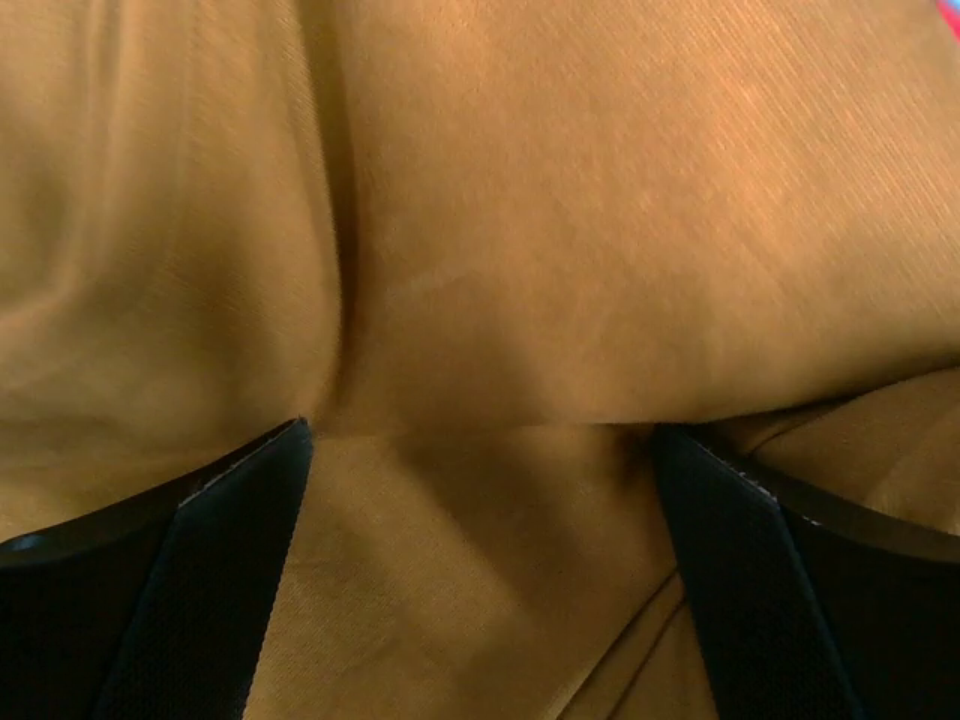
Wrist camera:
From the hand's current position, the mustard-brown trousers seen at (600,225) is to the right.
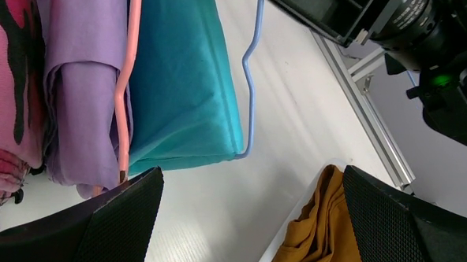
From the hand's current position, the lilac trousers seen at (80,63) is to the left.
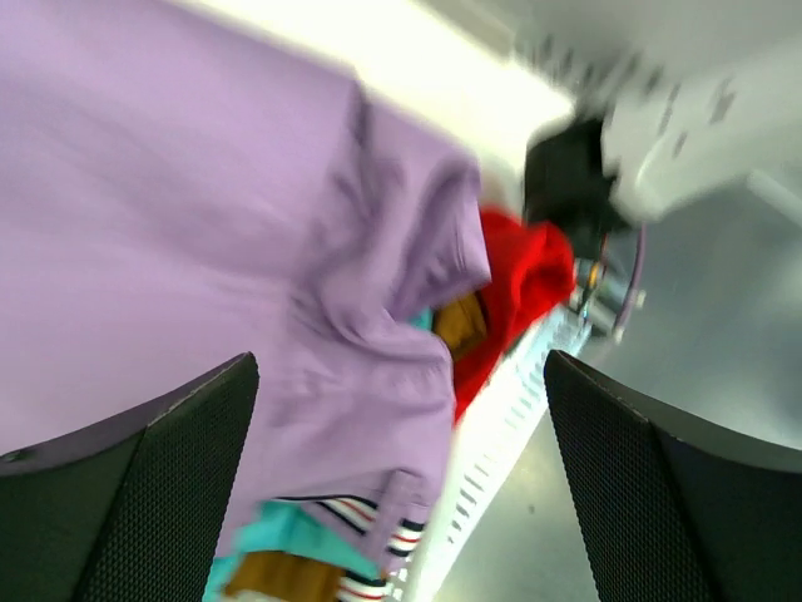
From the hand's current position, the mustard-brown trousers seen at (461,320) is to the right.
